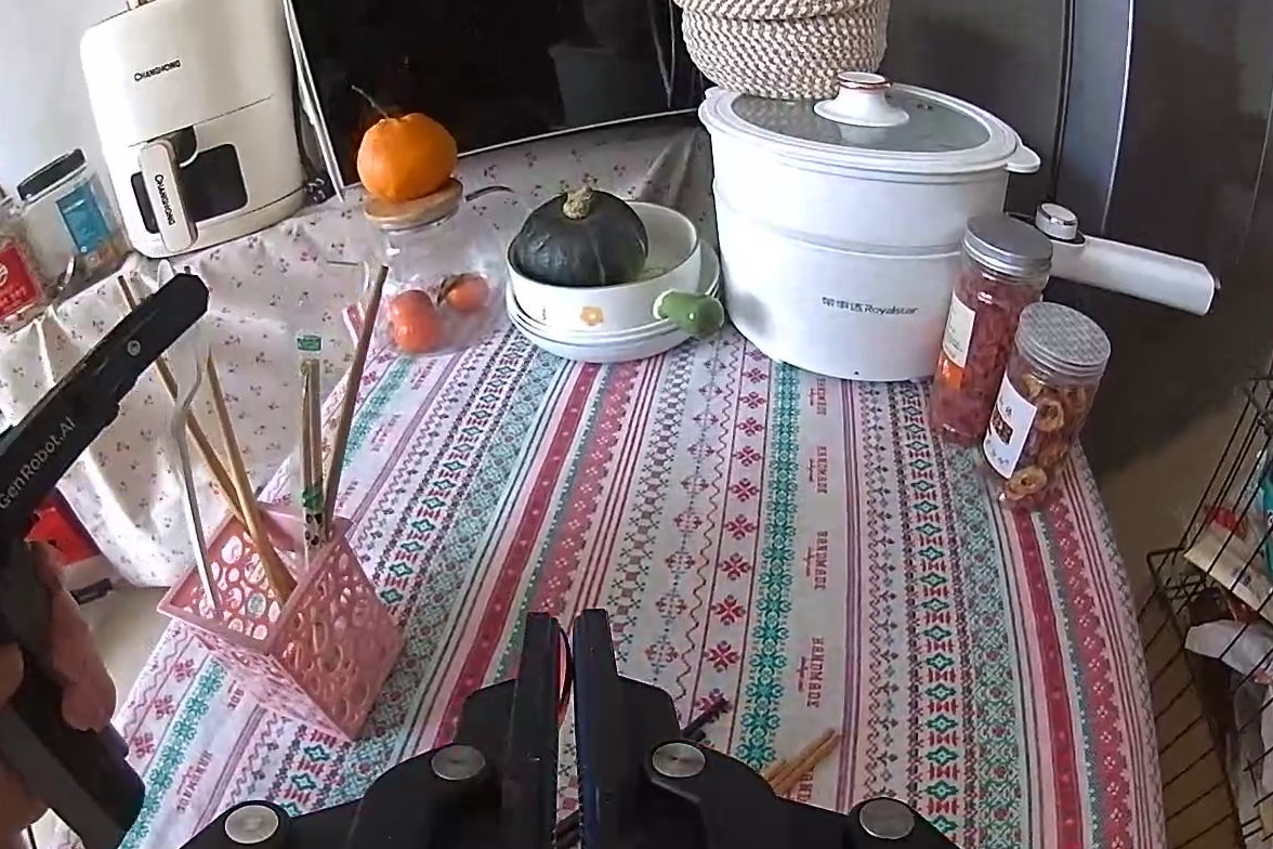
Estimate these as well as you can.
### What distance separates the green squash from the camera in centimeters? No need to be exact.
46

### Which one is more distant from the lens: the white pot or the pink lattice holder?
white pot

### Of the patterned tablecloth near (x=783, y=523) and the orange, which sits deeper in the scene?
orange

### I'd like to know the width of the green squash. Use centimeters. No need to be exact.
10

